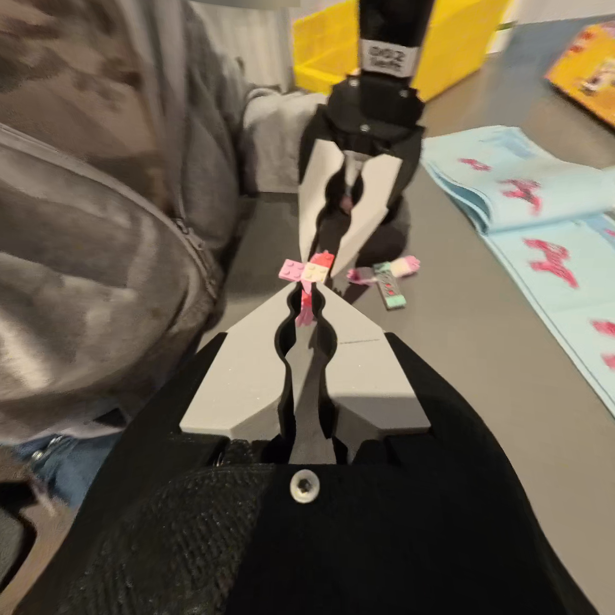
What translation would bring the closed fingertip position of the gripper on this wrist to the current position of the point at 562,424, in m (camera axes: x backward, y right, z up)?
(-0.028, 0.179, -0.096)

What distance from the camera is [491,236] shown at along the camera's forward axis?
27.0 cm

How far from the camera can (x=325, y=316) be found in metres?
0.10

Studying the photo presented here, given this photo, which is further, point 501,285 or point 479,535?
point 501,285

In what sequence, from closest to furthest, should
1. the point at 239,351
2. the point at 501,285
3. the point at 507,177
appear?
the point at 239,351 → the point at 501,285 → the point at 507,177

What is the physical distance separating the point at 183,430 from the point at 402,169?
8.24 inches

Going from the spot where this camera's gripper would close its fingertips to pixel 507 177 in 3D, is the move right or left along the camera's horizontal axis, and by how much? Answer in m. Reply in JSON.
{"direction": "right", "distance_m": 0.223}

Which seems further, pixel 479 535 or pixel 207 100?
pixel 207 100

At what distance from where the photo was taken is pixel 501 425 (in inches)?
7.30

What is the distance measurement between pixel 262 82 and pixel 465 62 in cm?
263.0

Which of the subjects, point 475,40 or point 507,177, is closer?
point 507,177

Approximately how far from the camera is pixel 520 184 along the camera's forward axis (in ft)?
0.88

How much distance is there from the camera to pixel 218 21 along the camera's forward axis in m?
2.04

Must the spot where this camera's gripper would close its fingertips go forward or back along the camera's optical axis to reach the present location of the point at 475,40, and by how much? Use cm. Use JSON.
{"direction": "forward", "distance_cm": 25.6}

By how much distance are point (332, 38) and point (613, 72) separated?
40.8 cm

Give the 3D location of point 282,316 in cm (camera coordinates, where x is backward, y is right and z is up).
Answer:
(-10.4, -1.0, -0.4)

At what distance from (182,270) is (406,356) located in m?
0.20

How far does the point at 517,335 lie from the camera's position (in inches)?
8.54

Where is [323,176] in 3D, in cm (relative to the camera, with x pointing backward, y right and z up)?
(-19.6, 1.2, 10.0)

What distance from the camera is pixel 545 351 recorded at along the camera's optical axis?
0.680 ft

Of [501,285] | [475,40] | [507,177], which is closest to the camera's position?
[501,285]

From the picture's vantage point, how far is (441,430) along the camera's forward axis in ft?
0.21

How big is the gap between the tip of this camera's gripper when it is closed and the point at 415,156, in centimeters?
13.3

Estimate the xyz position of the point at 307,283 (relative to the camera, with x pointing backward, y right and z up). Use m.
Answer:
(-0.174, 0.000, 0.016)

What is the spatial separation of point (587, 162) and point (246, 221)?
426mm

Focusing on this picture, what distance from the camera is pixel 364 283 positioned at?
25.4 centimetres

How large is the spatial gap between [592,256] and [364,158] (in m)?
0.24
